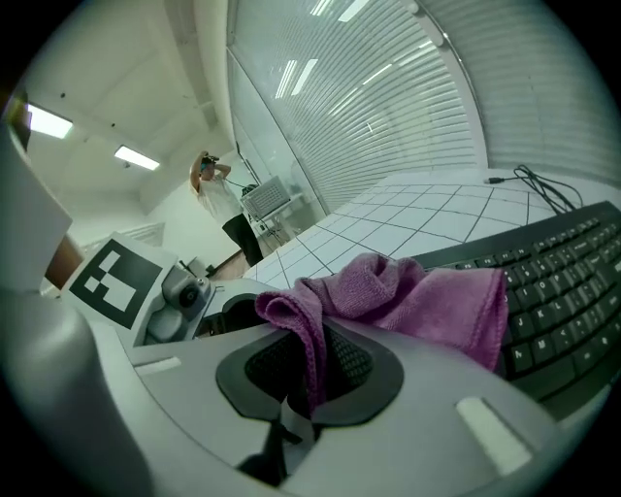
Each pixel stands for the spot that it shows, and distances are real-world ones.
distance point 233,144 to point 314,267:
4344mm
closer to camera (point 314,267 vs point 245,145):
point 314,267
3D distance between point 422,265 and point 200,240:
4875mm
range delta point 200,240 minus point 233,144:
639mm
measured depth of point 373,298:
92mm
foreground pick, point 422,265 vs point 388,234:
point 422,265
